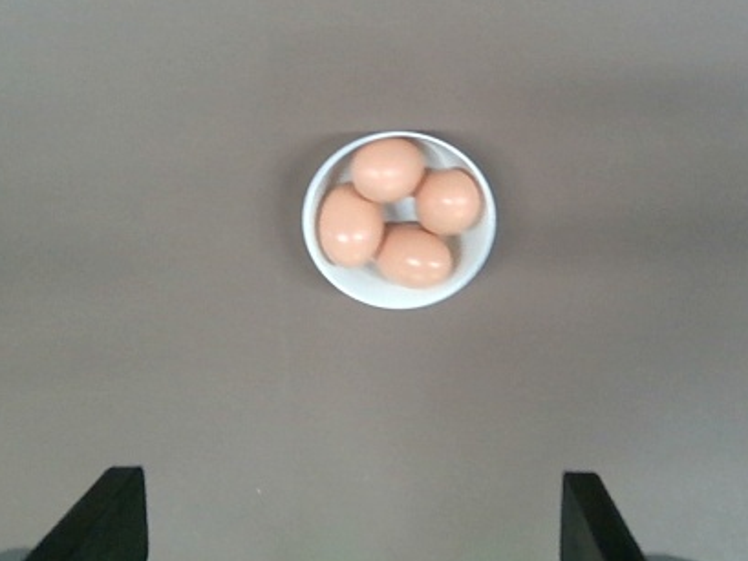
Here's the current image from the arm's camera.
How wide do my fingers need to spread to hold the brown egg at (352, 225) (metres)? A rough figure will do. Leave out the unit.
0.04

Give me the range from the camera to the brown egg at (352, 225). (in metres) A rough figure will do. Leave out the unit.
0.45

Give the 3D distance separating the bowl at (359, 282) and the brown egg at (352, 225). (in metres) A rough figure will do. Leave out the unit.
0.05

